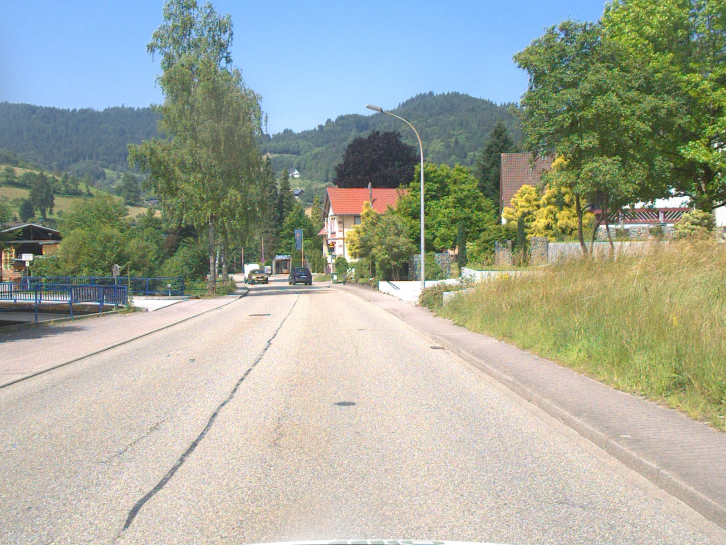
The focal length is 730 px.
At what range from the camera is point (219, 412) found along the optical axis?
26.1ft

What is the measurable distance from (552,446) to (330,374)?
491 cm

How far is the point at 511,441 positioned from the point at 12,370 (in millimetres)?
8869

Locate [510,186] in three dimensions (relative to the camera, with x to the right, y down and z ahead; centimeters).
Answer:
(1541, -858, 7702)

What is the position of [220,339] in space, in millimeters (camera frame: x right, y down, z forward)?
(-3329, 1475, 17059)

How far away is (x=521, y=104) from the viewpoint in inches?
899

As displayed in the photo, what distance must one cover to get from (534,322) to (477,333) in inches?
92.5

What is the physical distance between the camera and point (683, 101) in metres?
23.1

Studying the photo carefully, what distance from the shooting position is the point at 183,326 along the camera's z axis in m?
21.5

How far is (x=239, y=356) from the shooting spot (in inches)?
520

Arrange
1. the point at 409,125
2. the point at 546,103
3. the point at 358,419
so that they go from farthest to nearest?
the point at 409,125
the point at 546,103
the point at 358,419

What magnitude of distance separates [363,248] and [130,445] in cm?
4539

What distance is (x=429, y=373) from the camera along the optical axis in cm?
1105

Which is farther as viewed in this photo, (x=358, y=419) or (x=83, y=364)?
(x=83, y=364)

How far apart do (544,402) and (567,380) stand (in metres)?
1.23

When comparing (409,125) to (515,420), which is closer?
(515,420)

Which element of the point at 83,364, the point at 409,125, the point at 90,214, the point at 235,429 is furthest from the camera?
the point at 90,214

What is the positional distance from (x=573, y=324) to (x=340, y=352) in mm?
4270

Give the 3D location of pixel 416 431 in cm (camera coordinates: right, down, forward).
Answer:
(51, 144, 700)

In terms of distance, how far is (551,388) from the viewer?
907 cm

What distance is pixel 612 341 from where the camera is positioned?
33.6 feet

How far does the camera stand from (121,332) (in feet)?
65.1

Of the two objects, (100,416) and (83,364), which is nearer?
(100,416)
